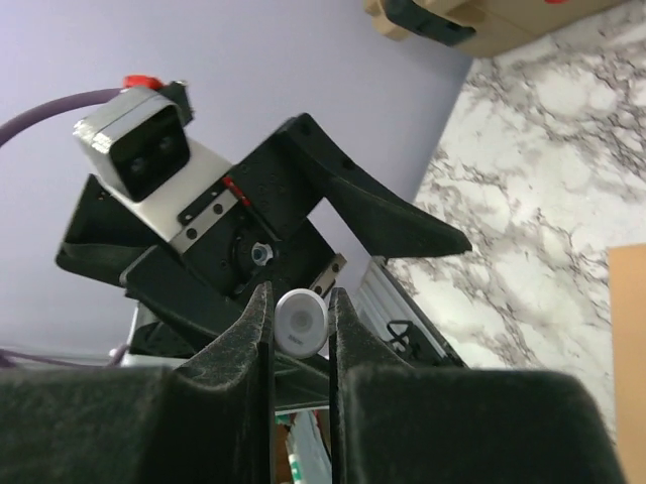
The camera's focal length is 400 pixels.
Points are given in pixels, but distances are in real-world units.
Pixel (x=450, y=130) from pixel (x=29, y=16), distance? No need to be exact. 601 millimeters.
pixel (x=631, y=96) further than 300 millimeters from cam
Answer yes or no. Yes.
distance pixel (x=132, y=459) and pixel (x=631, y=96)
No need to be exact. 507 millimeters.
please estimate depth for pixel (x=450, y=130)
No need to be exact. 646 millimeters.
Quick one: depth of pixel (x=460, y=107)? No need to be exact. 632 millimeters.
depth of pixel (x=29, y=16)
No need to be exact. 487 millimeters.
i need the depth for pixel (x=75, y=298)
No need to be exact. 662 millimeters.
